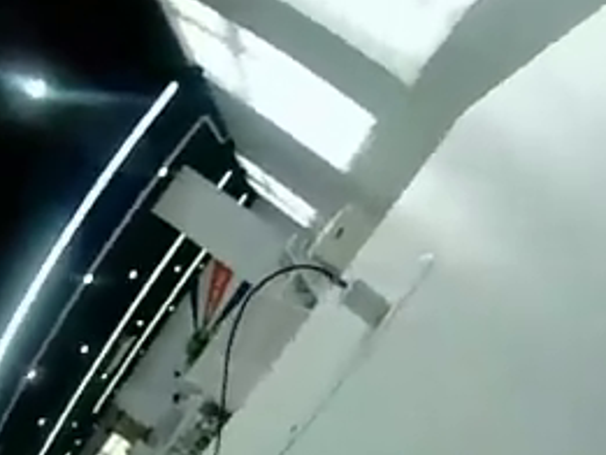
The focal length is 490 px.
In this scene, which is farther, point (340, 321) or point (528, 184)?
point (340, 321)

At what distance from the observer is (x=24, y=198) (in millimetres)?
3253

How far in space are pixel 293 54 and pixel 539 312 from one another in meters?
2.70

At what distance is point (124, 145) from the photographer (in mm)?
3991

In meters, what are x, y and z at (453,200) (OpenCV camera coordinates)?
(0.193, -0.039, 0.614)

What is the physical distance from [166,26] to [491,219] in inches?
148.87

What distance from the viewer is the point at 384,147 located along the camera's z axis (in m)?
3.11

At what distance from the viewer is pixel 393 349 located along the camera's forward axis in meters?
0.42

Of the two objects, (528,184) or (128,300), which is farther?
(128,300)

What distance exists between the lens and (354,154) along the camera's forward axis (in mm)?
3621

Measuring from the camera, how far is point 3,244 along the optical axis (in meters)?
3.27

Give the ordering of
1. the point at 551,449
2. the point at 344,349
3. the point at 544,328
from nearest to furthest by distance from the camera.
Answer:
the point at 551,449 < the point at 544,328 < the point at 344,349

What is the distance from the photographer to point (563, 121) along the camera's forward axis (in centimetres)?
41.5

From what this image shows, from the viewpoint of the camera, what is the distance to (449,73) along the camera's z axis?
1.86 m

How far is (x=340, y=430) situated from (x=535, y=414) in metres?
0.24

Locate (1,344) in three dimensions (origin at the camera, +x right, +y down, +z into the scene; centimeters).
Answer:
(-270.5, 94.3, 370.8)

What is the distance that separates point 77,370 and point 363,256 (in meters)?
5.04

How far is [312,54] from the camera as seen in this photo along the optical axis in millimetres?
2550

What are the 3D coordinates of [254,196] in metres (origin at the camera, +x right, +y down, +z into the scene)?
(-0.610, -0.403, 6.213)

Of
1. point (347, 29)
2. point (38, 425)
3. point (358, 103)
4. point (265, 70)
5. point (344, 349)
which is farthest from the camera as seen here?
point (38, 425)

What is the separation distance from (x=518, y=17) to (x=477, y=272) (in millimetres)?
1265

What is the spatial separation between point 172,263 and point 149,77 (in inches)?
94.98

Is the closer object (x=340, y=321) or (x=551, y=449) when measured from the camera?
(x=551, y=449)
